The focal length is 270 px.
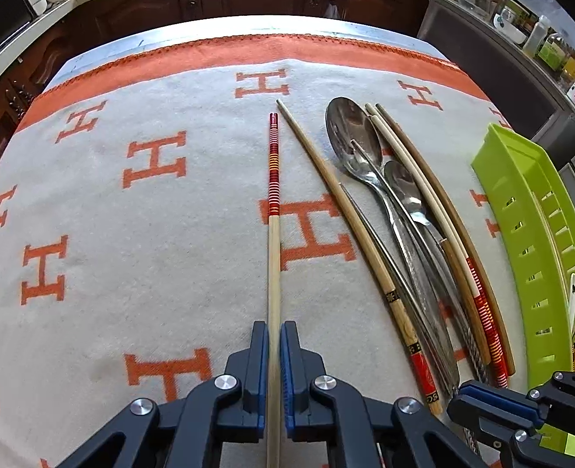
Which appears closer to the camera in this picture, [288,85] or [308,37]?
[288,85]

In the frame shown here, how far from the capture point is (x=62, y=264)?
0.124 meters

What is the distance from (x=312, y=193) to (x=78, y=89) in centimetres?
30.1

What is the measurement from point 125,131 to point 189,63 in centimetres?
11.1

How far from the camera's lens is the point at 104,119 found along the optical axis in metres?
0.183

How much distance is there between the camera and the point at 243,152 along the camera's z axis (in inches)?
6.77

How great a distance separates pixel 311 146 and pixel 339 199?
45 mm

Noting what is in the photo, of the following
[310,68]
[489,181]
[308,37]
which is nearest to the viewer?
[489,181]

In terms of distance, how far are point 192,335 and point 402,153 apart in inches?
7.02

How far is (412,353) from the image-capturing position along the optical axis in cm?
12.2

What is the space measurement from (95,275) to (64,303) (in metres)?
0.028

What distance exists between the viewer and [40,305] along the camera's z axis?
0.110m

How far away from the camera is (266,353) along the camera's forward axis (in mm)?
91

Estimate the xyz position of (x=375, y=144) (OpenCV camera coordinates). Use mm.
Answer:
(61, -63, 174)

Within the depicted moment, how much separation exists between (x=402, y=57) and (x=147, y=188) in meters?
0.360

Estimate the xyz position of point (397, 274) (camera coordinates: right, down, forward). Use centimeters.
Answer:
(6.1, 2.1, 13.9)

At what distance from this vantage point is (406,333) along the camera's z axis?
126 millimetres

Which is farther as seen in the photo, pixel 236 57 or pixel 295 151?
pixel 236 57

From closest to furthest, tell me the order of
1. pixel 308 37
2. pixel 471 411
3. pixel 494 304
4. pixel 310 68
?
pixel 471 411 < pixel 494 304 < pixel 310 68 < pixel 308 37

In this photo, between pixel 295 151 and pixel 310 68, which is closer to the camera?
pixel 295 151

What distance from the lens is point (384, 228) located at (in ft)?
0.516

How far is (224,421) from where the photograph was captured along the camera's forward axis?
6.1cm

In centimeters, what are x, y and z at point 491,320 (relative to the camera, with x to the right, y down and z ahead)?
(13.5, 5.1, 13.2)
